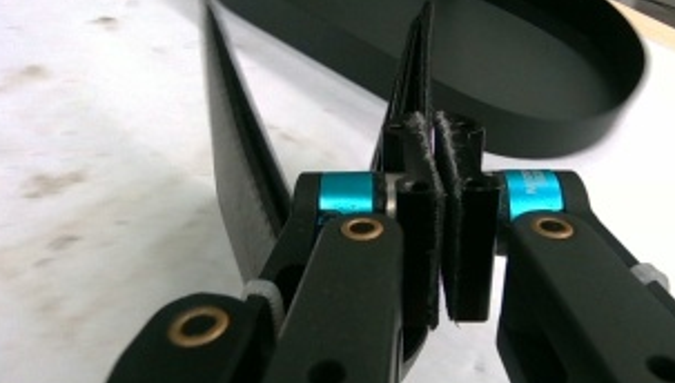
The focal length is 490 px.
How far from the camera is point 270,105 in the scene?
0.826 ft

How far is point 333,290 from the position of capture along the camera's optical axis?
6.4cm

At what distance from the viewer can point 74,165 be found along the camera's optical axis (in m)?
0.222

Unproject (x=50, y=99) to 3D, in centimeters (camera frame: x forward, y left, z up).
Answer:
(24.5, 13.6, 4.4)

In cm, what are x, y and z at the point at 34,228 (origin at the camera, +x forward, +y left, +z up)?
(20.3, 11.8, -1.4)

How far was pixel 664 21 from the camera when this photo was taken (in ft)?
4.998

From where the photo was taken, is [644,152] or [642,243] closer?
[642,243]

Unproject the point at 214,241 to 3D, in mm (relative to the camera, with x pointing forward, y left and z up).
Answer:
(203, 49, -20)

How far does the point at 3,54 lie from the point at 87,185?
10.3 centimetres

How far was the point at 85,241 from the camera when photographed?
0.200 meters

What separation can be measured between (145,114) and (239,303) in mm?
201

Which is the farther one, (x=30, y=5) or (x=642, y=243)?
(x=30, y=5)

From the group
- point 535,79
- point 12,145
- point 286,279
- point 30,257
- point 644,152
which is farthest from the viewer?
point 535,79

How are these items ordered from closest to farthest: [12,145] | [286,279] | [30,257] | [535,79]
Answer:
1. [286,279]
2. [30,257]
3. [12,145]
4. [535,79]

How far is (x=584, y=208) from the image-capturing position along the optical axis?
3.32 inches

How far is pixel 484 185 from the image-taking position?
0.281 feet

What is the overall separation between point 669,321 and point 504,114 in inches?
7.09

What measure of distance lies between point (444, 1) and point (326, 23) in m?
0.118

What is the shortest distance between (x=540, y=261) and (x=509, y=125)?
6.85 inches

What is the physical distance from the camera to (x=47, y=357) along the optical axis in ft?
0.569

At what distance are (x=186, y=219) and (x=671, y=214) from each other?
229mm

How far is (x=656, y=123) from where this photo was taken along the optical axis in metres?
0.265
